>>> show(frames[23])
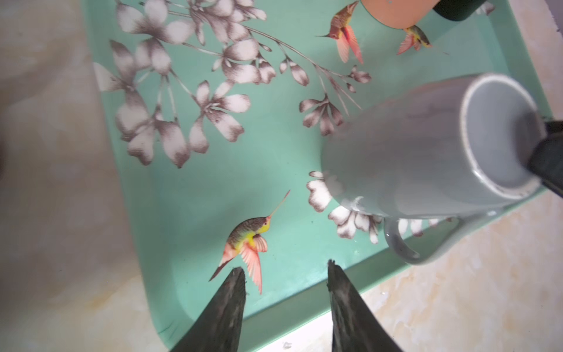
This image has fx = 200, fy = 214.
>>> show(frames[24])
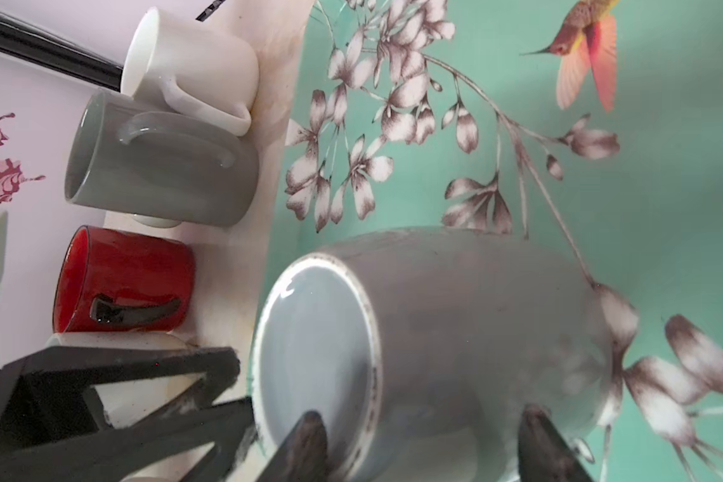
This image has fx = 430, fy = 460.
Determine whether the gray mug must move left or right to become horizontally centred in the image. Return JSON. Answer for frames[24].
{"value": "right"}

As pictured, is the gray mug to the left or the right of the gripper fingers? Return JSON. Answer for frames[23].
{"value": "right"}

